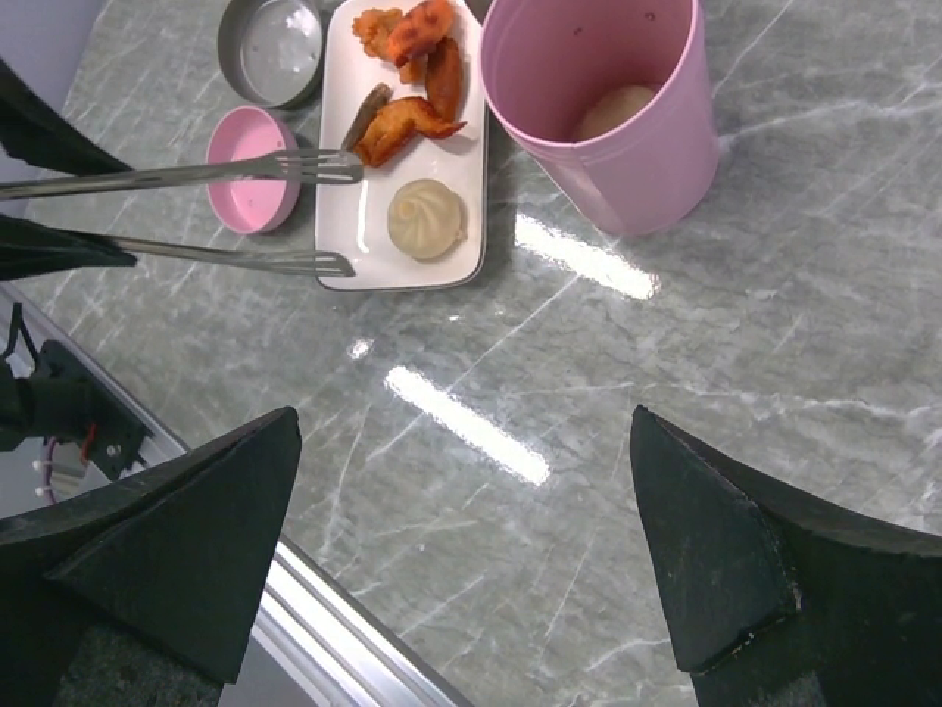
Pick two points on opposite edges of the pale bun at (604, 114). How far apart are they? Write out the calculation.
Real size ≈ 5.7 cm
Edges: (574, 135), (646, 87)
Size in the image = √((646 - 574)² + (135 - 87)²) = 87 px
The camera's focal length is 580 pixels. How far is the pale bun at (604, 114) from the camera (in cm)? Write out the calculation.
Depth = focal length · real size / size in the image = 580 · 5.7 / 87 = 38.0 cm
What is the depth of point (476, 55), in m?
0.446
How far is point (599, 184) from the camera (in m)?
0.303
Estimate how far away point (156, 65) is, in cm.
63.3
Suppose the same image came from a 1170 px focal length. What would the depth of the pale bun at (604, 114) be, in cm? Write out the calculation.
Depth = focal length · real size / size in the image = 1170 · 5.7 / 87 = 76.7 cm
